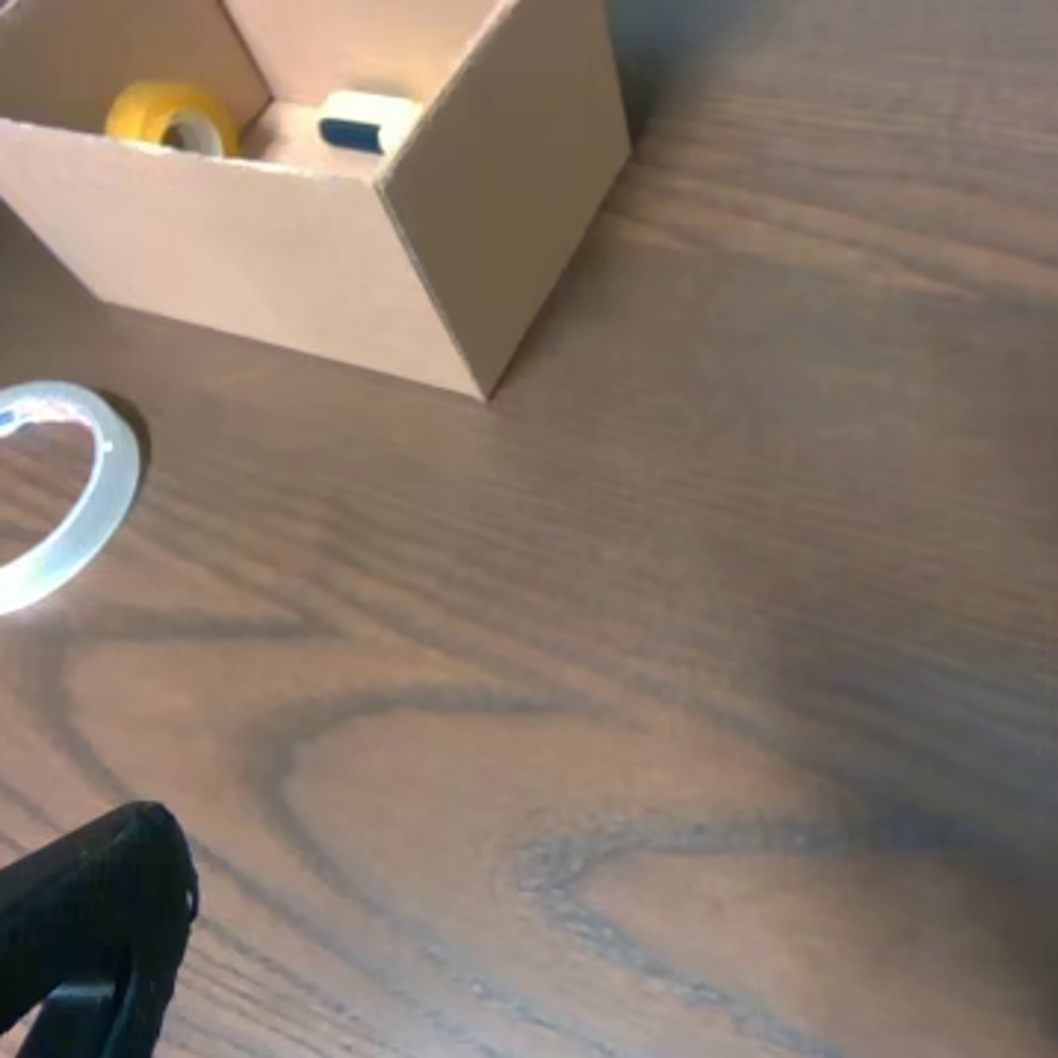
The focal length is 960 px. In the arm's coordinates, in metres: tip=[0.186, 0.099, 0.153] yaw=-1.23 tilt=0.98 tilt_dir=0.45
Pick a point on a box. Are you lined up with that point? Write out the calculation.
Box: pixel (373, 261)
Spot straight below the gripper: (760, 1010)
Offset right in the image ~ -0.102 m
Offset up in the image ~ 0.197 m
Image right, in the arm's axes = (cos(yaw), sin(yaw)) = (cos(-1.23), sin(-1.23)) = (0.334, -0.942)
Image up, in the arm's axes = (-sin(yaw), cos(yaw)) = (0.942, 0.334)
Move = offset right * image right + offset up * image up = -0.102 * (0.334, -0.942) + 0.197 * (0.942, 0.334) = (0.152, 0.162) m
New position = tip + move = (0.186, 0.099) + (0.152, 0.162) = (0.338, 0.261) m
Distance to move = sqrt(0.152**2 + 0.162**2) = 0.222 m
Lined up (within 0.02 m)? 0.222 >= 0.02, so no
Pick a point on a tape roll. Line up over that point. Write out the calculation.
Tape roll: pixel (4, 589)
Spot straight below the gripper: (760, 1010)
Offset right in the image ~ -0.251 m
Offset up in the image ~ 0.128 m
Image right, in the arm's axes = (cos(yaw), sin(yaw)) = (cos(-1.23), sin(-1.23)) = (0.334, -0.942)
Image up, in the arm's axes = (-sin(yaw), cos(yaw)) = (0.942, 0.334)
Move = offset right * image right + offset up * image up = -0.251 * (0.334, -0.942) + 0.128 * (0.942, 0.334) = (0.037, 0.279) m
New position = tip + move = (0.186, 0.099) + (0.037, 0.279) = (0.223, 0.378) m
Distance to move = sqrt(0.037**2 + 0.279**2) = 0.281 m
Lined up before the move (within 0.02 m)? 0.281 >= 0.02, so no
